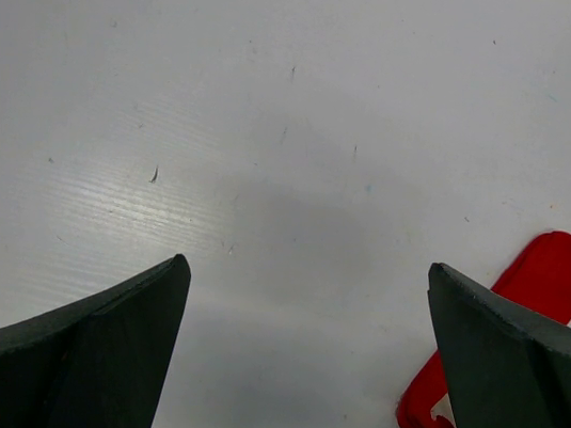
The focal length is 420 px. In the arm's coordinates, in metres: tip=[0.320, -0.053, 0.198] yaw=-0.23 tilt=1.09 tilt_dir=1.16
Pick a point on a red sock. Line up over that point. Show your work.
Red sock: pixel (550, 279)
Spot straight below the gripper: (236, 282)
Error right in the picture ≈ 0.302 m
Error up in the picture ≈ 0.009 m
Picture right, in the arm's axes = (cos(yaw), sin(yaw)) = (cos(-0.23), sin(-0.23)) = (0.974, -0.228)
Picture up, in the arm's axes = (-sin(yaw), cos(yaw)) = (0.228, 0.974)
Move = error right · picture right + error up · picture up = 0.302 · (0.974, -0.228) + 0.009 · (0.228, 0.974) = (0.296, -0.060) m
Target = tip + move = (0.320, -0.053) + (0.296, -0.060) = (0.616, -0.113) m
Length of the move = √(0.296² + (-0.060)²) = 0.302 m
Lined up before moving (within 0.02 m)? 0.302 ≥ 0.02, so no
